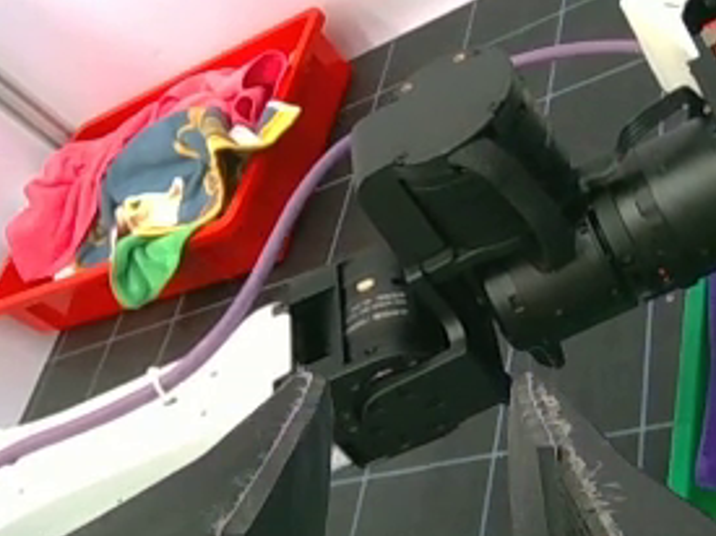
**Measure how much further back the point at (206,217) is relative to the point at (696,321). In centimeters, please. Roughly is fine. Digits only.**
42

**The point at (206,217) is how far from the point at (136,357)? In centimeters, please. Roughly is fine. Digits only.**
18

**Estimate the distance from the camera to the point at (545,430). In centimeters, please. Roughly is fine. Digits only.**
12

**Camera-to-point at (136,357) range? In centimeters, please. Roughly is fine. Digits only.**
103

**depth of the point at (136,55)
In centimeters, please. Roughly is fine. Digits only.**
119

